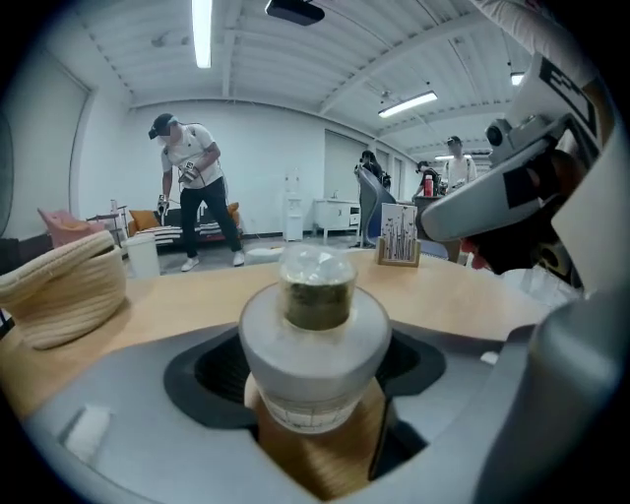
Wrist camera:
Range to the card stand (cm)? 33 cm.
what is distance of pixel (230, 238) to the camera
Measure in cm. 146 cm.
Is it the case that pixel (223, 125) lies farther from the camera than pixel (346, 189)? No.
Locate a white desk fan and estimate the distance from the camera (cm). This photo doesn't show any white desk fan.
